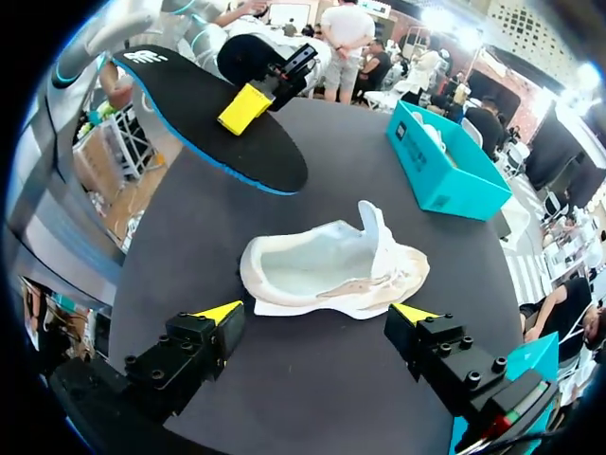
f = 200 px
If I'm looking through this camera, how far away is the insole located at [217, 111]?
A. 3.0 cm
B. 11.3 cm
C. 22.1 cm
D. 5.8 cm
B
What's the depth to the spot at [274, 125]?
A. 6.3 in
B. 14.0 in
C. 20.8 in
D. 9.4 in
A
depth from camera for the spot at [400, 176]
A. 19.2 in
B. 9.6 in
A
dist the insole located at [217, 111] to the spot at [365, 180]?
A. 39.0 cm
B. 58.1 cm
A
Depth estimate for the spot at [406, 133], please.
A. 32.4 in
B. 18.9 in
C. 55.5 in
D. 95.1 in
B
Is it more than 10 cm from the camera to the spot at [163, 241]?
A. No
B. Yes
B
